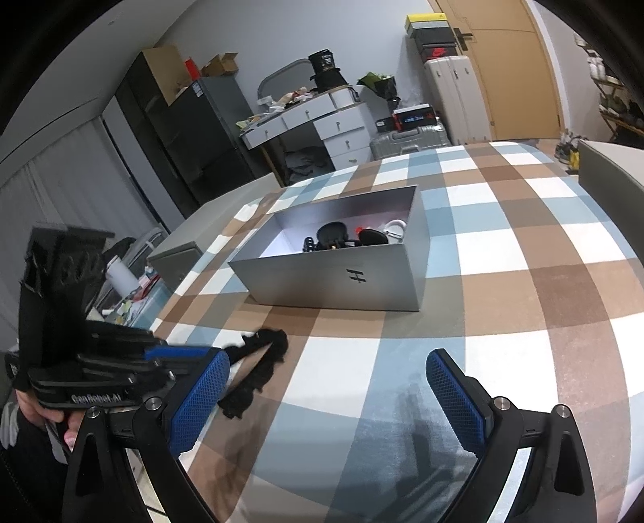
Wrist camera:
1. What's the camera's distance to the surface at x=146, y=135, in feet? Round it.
6 feet.
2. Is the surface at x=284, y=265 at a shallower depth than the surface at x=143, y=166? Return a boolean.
True
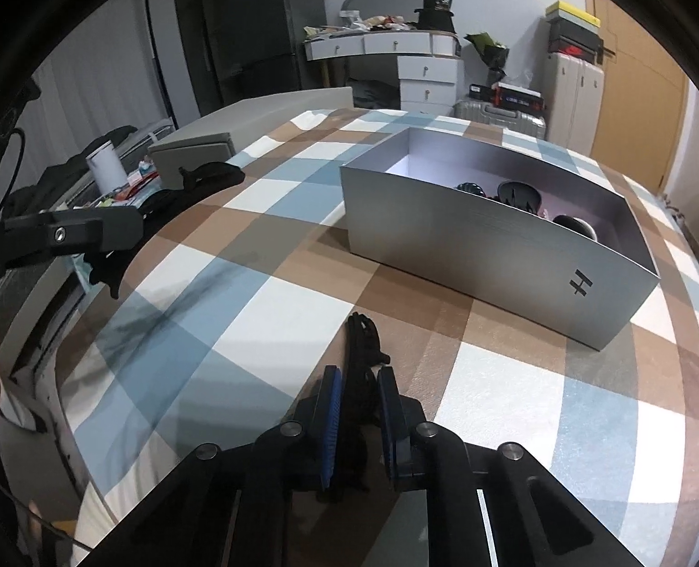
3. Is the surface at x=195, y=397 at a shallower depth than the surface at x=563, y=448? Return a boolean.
False
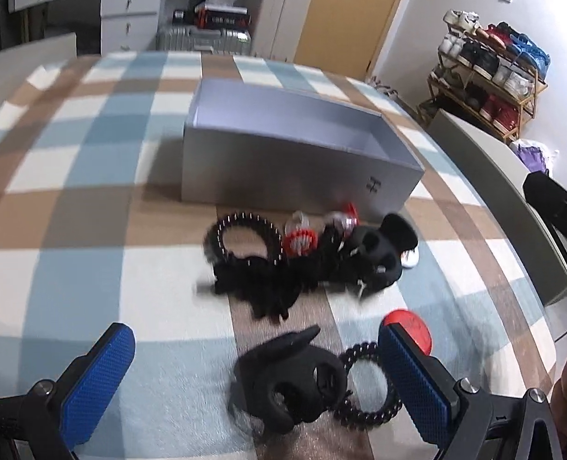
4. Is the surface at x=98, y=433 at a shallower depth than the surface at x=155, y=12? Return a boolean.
True
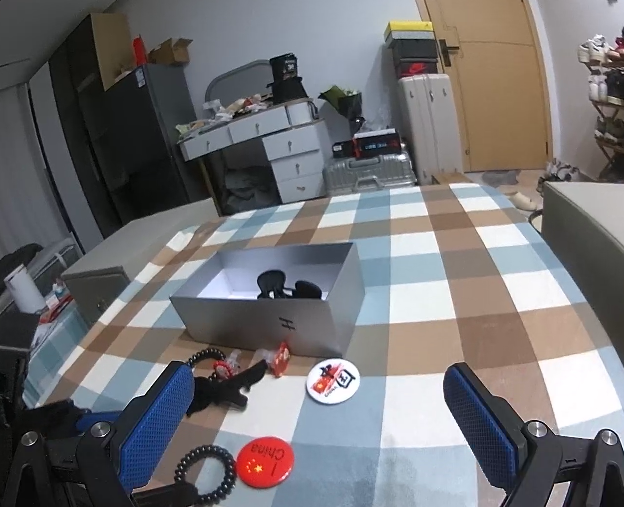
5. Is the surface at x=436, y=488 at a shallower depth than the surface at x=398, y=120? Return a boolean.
True
